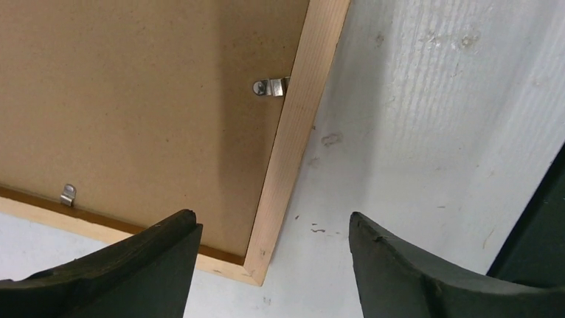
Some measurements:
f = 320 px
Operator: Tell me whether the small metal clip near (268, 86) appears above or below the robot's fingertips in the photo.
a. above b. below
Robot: a
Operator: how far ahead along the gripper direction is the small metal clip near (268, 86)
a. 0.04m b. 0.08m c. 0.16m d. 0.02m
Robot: a
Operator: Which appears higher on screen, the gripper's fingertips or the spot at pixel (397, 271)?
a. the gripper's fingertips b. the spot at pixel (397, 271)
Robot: a
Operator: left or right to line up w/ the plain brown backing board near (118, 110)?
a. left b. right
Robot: a
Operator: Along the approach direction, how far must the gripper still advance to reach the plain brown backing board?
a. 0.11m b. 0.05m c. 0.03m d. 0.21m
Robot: b
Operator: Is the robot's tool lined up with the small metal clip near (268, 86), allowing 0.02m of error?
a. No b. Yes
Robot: a
